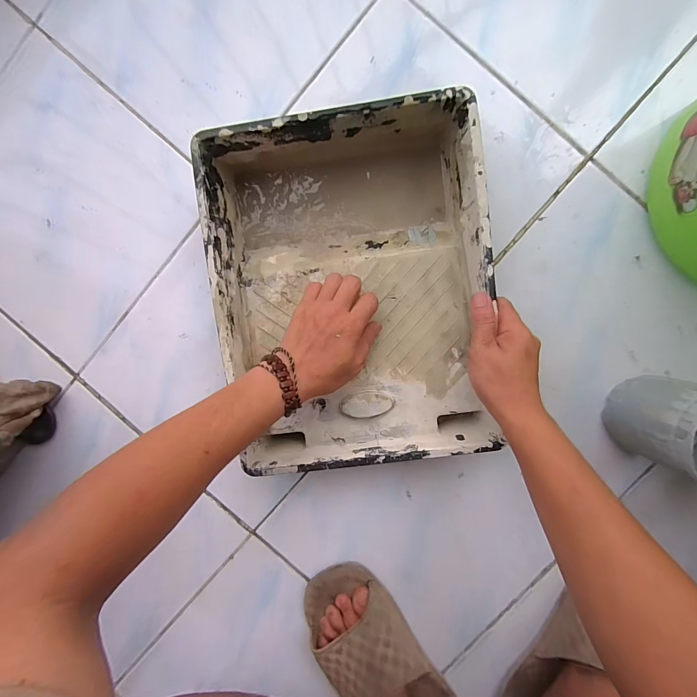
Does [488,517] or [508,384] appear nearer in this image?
[508,384]

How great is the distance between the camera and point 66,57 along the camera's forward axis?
0.44m

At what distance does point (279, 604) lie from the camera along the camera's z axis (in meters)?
0.47

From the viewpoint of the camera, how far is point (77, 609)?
18.8cm

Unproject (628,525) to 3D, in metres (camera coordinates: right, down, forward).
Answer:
(0.201, 0.126, 0.254)

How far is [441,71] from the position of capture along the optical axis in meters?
0.41

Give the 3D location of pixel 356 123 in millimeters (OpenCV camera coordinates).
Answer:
(8, -226, 357)

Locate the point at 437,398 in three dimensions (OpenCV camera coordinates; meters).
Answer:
(0.097, 0.055, 0.389)

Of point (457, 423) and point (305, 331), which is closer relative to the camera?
point (305, 331)

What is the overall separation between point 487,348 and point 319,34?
1.353 feet

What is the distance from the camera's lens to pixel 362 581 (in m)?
0.44

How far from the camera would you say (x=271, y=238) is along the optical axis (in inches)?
16.72

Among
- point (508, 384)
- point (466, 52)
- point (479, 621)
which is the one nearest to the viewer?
point (508, 384)

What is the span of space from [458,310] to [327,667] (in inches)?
17.60

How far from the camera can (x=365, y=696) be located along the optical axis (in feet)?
1.33

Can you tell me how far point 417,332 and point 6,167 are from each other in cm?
55.2

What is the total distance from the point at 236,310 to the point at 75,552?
24.9 cm

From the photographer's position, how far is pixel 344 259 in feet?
1.32

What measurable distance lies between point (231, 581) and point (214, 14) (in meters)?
0.71

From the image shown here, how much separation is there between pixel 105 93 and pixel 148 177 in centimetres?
11.5

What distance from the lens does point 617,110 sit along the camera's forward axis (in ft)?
1.31

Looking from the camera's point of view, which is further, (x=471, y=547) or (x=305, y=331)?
(x=471, y=547)

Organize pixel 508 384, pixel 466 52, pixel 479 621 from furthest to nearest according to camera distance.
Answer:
pixel 479 621 → pixel 466 52 → pixel 508 384
